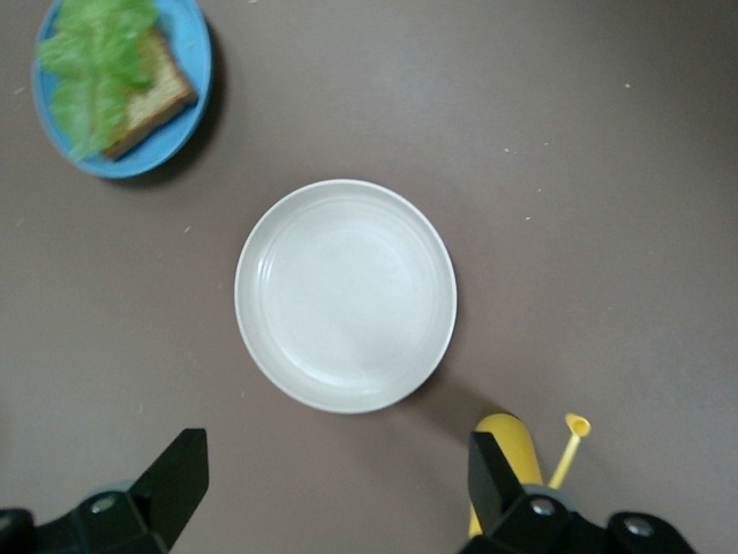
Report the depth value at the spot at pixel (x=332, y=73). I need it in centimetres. 39.4 centimetres
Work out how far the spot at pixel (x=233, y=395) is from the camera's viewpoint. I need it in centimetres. 43.8 centimetres
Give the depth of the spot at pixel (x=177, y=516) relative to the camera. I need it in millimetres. 126 millimetres
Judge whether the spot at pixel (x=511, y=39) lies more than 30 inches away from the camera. no
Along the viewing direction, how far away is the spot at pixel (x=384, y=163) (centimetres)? 38.8 centimetres
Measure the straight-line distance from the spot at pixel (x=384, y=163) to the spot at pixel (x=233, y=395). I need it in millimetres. 265 millimetres
